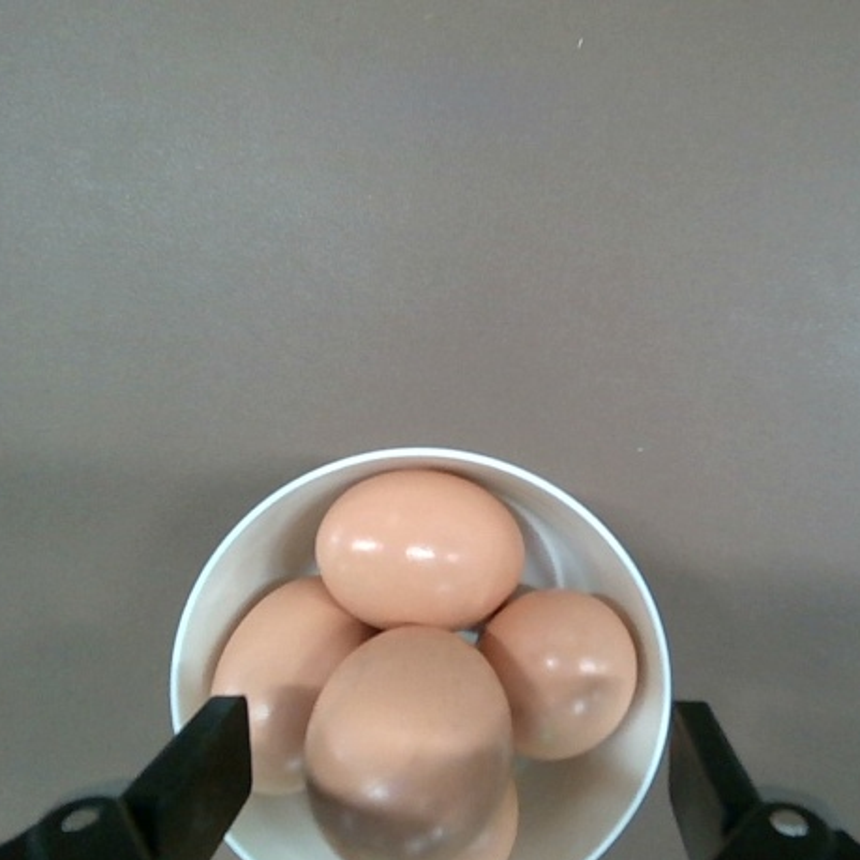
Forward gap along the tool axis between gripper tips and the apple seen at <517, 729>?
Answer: apple not visible
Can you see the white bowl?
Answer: yes
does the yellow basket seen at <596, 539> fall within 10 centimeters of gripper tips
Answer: no yellow basket in view
